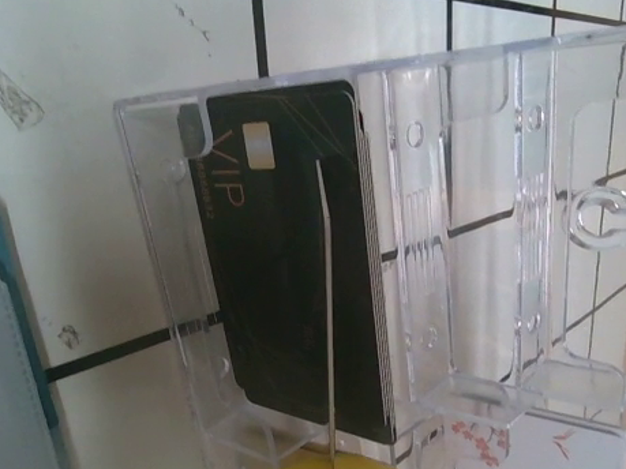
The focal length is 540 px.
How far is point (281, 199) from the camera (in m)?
0.131
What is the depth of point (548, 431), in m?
0.160
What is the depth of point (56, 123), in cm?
12.3
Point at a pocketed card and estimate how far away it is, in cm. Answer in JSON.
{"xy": [277, 138], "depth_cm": 12.4}
